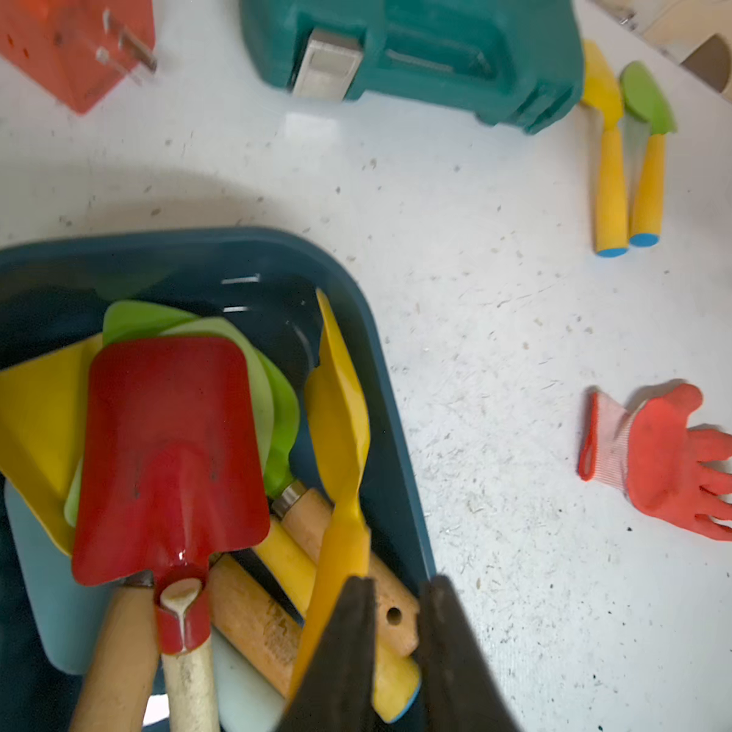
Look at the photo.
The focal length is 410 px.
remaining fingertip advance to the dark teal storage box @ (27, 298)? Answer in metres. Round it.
0.09 m

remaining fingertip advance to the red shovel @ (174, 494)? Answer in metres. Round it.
0.06 m

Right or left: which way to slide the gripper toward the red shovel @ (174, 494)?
left

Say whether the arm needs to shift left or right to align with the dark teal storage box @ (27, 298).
left

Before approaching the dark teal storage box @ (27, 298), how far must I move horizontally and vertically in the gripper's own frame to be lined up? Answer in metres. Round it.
0.14 m to the left, then 0.04 m up

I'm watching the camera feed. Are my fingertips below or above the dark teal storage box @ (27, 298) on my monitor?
below

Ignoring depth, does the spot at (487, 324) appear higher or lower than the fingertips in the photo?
higher

